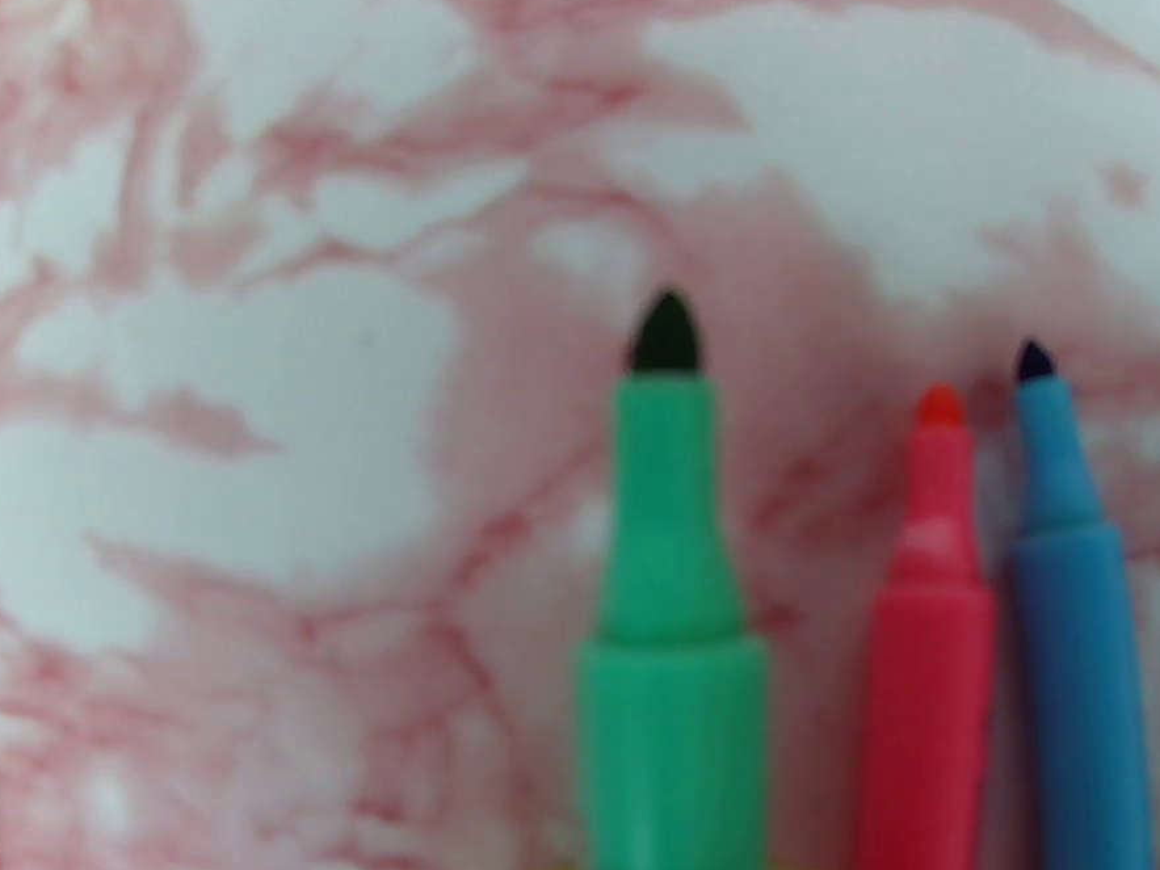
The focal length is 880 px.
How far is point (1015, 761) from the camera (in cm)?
10.5
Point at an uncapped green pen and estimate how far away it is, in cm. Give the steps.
Location: (671, 580)
Opposite edges: (579, 739), (765, 739)
Apparent size = 765 − 579 = 186 px
True size ≈ 1.4 cm
Distance = focal length × true size ÷ apparent size = 880 × 1.4 ÷ 186 = 6.6 cm
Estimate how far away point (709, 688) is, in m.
0.06
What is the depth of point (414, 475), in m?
0.11
